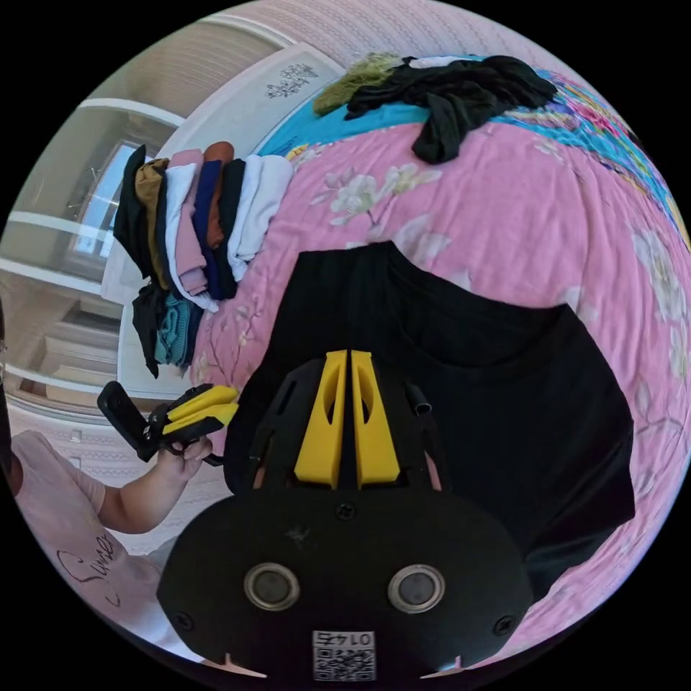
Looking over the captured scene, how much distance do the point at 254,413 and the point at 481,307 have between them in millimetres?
311

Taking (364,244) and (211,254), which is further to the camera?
(211,254)

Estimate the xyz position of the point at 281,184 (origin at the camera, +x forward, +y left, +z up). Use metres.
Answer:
(0.362, 0.150, 0.395)

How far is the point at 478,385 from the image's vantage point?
0.484ft

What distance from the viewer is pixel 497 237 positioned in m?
0.139

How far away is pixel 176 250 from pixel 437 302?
0.456 metres

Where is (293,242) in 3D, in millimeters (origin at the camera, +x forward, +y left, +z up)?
(314, 90, 192)

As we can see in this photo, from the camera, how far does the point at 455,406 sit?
15.5 centimetres

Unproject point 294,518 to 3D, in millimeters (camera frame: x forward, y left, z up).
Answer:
(42, 13, -44)

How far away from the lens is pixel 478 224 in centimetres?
15.0

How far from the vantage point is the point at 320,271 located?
0.248 meters

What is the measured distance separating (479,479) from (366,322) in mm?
186

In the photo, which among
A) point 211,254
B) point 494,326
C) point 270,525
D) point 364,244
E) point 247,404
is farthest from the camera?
point 211,254

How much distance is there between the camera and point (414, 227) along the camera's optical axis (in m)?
0.194

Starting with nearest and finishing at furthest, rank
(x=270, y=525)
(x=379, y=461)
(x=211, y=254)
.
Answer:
(x=270, y=525) → (x=379, y=461) → (x=211, y=254)

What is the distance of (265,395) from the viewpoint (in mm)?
271

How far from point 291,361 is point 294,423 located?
189 mm

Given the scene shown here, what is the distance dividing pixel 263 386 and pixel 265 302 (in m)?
0.147

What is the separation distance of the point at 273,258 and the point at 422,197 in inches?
10.89

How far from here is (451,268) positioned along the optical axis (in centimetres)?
16.8

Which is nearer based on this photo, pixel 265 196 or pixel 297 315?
pixel 297 315

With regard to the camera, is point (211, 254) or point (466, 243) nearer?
point (466, 243)

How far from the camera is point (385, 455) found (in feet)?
0.208
